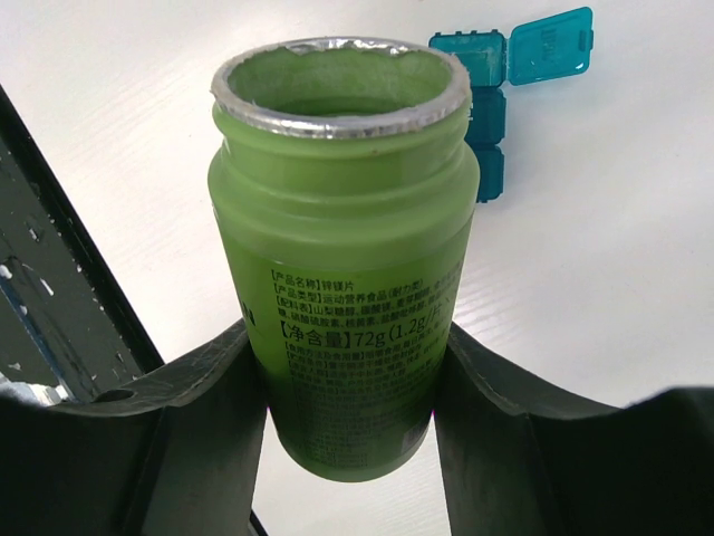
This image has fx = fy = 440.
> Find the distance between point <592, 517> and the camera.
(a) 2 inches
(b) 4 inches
a
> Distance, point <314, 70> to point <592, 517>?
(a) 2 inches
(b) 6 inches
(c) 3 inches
c
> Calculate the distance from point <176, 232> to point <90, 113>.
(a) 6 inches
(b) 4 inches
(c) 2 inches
b
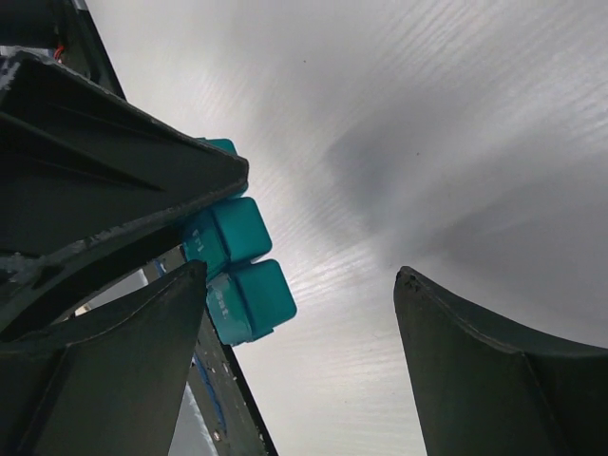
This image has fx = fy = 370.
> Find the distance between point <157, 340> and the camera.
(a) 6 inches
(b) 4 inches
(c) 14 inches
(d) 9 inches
b
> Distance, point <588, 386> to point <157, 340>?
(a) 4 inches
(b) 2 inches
a
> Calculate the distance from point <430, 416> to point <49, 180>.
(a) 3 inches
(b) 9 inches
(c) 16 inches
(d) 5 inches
d
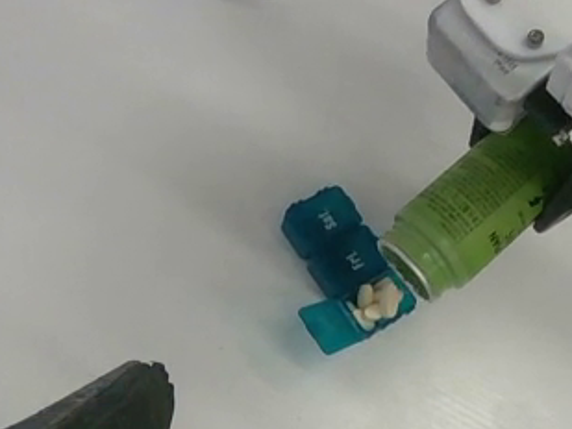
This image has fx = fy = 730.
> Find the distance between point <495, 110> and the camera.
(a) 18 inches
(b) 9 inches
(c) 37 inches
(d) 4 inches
b
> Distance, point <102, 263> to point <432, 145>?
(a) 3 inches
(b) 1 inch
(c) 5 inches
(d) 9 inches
d
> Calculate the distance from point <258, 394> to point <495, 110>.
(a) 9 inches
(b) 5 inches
a
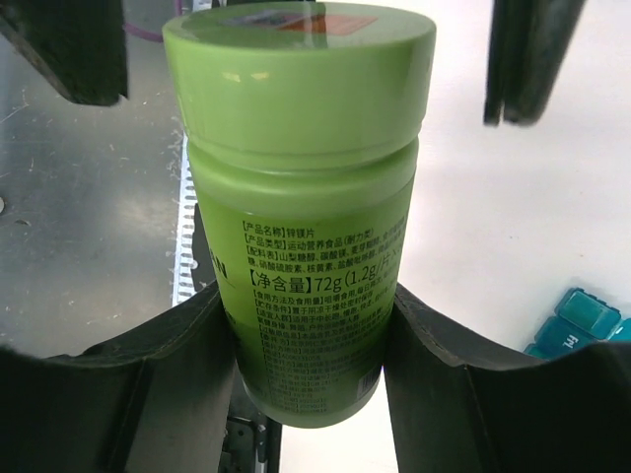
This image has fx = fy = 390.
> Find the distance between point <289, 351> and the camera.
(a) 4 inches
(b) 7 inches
a
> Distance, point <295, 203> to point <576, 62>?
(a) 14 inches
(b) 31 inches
a
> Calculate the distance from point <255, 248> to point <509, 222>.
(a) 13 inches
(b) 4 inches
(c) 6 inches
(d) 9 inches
a
